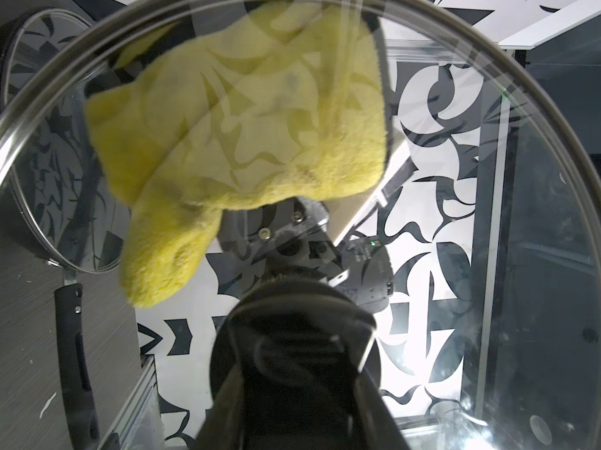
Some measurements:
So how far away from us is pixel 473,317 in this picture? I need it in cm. 87.8 cm
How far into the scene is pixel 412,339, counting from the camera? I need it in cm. 85.6 cm
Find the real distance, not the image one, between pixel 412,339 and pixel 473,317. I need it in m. 0.201 m
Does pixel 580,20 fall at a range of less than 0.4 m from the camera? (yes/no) no
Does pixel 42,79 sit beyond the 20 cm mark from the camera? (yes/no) no
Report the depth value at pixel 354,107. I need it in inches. 4.5 in
